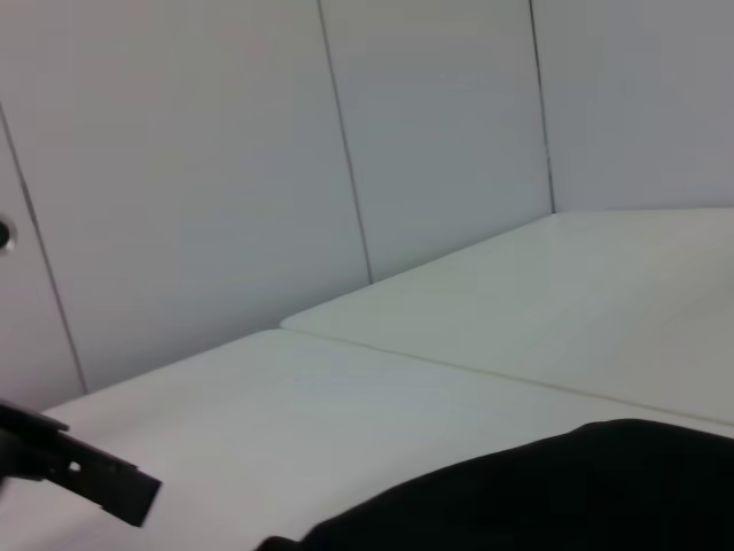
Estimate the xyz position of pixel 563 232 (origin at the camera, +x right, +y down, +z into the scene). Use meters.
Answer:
(0.279, -0.066, 1.023)

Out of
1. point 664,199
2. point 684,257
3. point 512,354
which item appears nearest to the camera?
point 512,354

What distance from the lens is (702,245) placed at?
2.684 feet

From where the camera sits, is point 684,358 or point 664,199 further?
point 664,199

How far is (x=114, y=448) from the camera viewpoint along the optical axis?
55.3 centimetres

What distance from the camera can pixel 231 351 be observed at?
2.484 ft

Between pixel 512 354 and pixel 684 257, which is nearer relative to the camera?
pixel 512 354

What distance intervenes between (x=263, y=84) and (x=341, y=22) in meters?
0.14

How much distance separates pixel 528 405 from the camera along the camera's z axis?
49.0 centimetres

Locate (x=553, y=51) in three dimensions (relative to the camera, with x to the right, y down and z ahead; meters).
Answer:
(0.277, -0.348, 1.079)

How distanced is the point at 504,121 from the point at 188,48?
0.50 metres

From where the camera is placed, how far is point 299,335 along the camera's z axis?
2.513 feet

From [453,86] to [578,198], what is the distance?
0.29 meters

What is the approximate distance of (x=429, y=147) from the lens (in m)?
0.99

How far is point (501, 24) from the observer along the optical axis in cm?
104.8

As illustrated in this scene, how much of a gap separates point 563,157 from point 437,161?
248mm

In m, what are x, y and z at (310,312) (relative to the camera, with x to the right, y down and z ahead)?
(-0.078, 0.044, 0.854)

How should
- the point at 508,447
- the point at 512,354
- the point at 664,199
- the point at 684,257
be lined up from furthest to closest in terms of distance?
the point at 664,199 → the point at 684,257 → the point at 512,354 → the point at 508,447

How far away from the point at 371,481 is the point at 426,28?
0.72 m

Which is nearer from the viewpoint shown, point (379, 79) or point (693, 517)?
point (693, 517)

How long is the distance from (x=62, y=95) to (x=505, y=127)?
637mm

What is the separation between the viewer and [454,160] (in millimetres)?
1020

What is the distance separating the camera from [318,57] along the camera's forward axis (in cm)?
86.7
